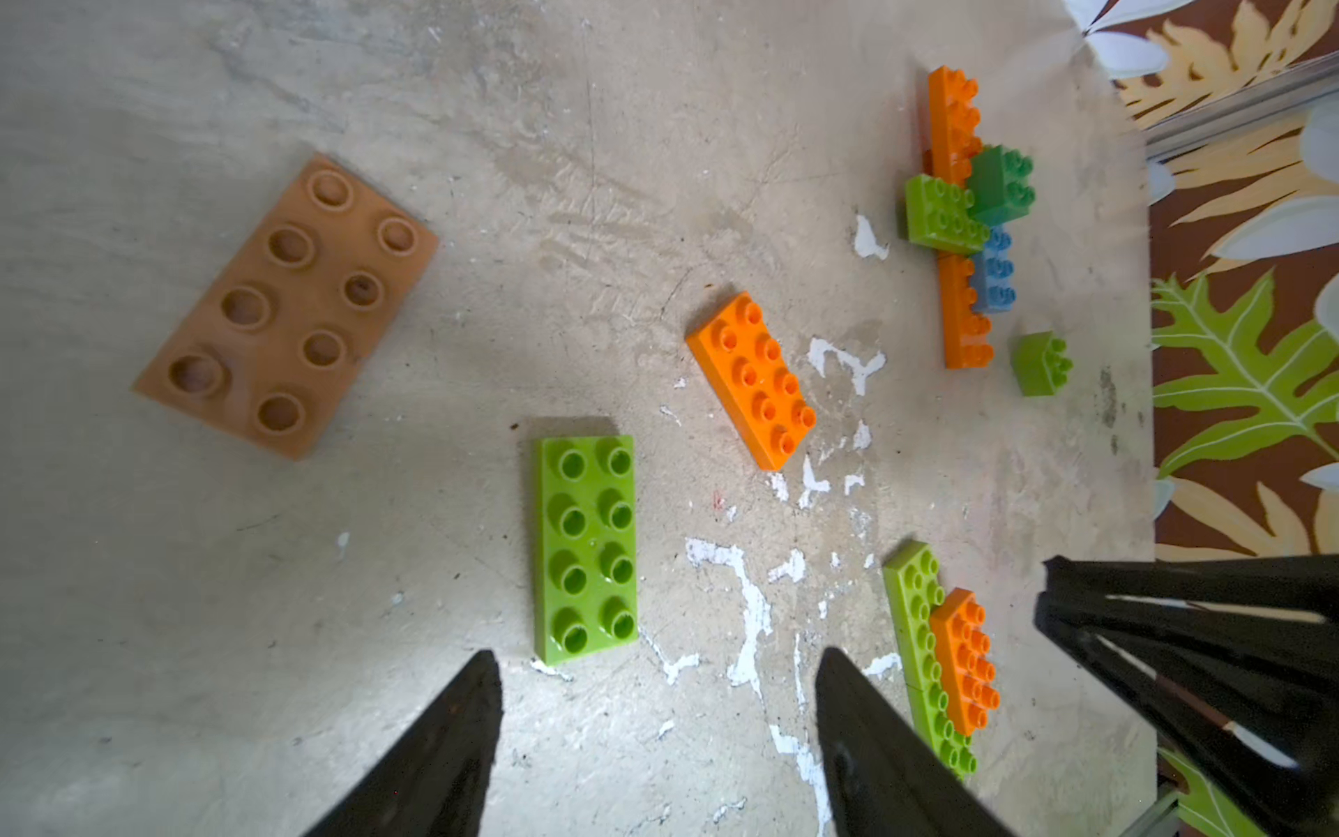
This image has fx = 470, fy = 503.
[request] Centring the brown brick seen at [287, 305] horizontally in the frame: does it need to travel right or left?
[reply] Right.
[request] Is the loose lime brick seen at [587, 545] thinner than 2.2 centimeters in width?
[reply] No.
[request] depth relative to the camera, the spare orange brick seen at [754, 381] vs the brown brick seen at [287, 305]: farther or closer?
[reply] Farther.
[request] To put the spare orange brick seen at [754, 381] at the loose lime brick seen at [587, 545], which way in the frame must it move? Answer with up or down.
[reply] Down.
